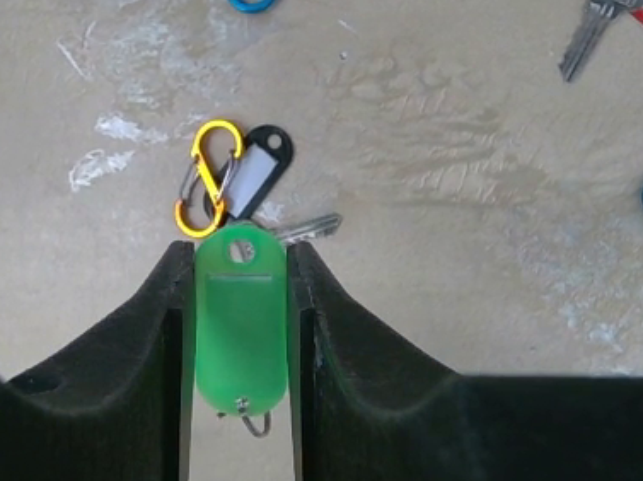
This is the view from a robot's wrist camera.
| nearest pick (point [532, 125], point [335, 396]) | point [335, 396] |
| nearest pick (point [251, 79], point [283, 369]) | point [283, 369] |
| point [336, 137] depth from viewpoint (millimetres) | 279 |
| point [570, 24] depth value (millimetres) | 268 |
